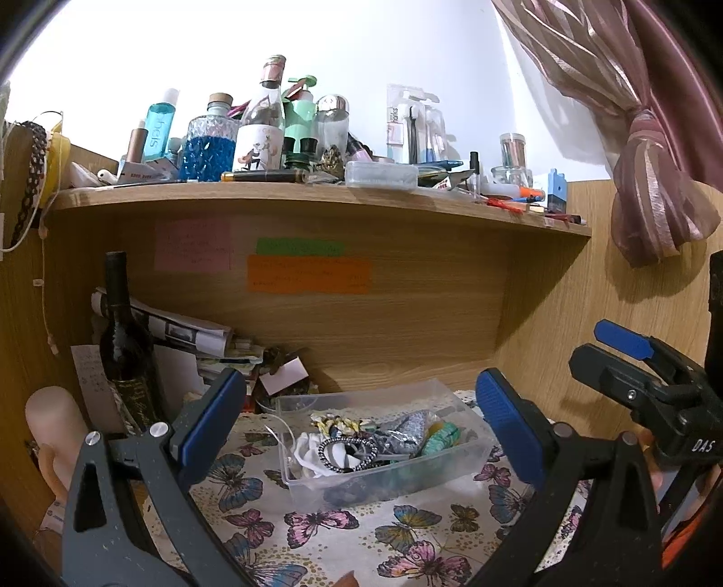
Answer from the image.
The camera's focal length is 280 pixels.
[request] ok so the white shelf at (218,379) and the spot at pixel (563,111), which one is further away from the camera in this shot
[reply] I can't spot any white shelf.
[request] Where in the image do you see a butterfly-print cloth, and how far from the camera (in centimeters)?
[reply] (326,524), 21.9 cm
[request] i need the depth for the spot at pixel (347,218)
[reply] 45.4 cm
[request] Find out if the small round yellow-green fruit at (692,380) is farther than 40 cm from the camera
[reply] I don't see the small round yellow-green fruit anywhere in the frame.
[request] Calculate the distance from the spot at pixel (582,423) to the spot at pixel (356,132).
[reply] 66.4 cm
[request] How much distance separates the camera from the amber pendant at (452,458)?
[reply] No amber pendant in view, so I can't say.
